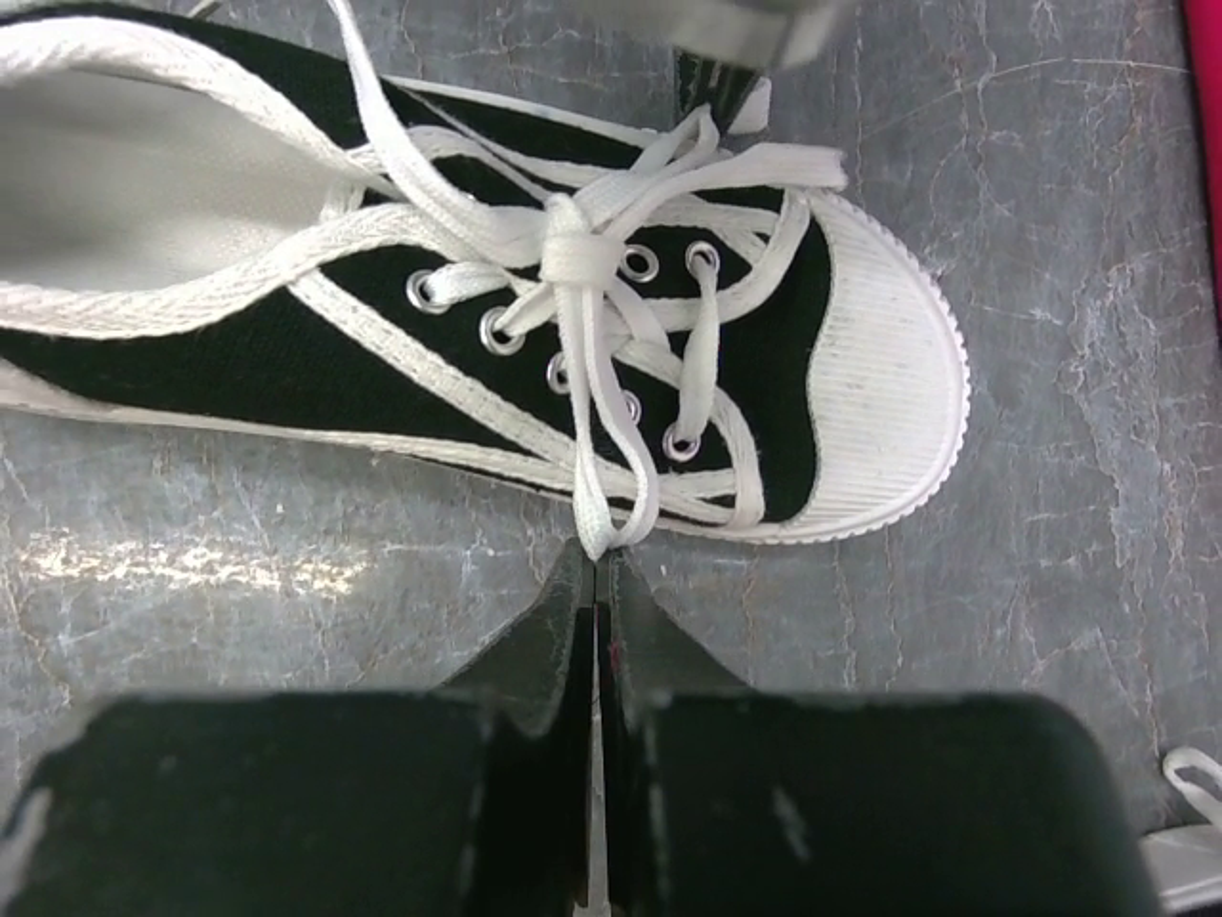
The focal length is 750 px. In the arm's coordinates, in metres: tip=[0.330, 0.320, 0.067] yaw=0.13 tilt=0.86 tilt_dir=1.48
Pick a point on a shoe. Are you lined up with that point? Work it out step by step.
Shoe: pixel (260, 237)
Where the gripper would land if lowered straight down: (550, 531)
Gap right in the image ≈ -0.060 m
Gap up in the image ≈ 0.060 m
Image right, in the arm's axes = (cos(yaw), sin(yaw)) = (cos(0.13), sin(0.13)) = (0.992, 0.130)
Image up, in the arm's axes = (-sin(yaw), cos(yaw)) = (-0.130, 0.992)
Move = gap right · image right + gap up · image up = -0.060 · (0.992, 0.130) + 0.060 · (-0.130, 0.992) = (-0.067, 0.052) m
Goal = tip + move = (0.330, 0.320) + (-0.067, 0.052) = (0.263, 0.372) m
Distance to move = √((-0.067)² + 0.052²) = 0.085 m
Lined up (within 0.02 m)? 0.085 ≥ 0.02, so no
